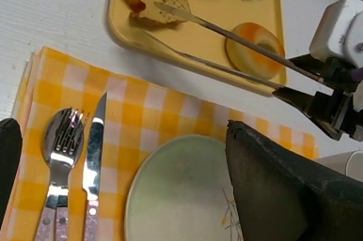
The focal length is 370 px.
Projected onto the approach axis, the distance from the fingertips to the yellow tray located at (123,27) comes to 27.2 centimetres.
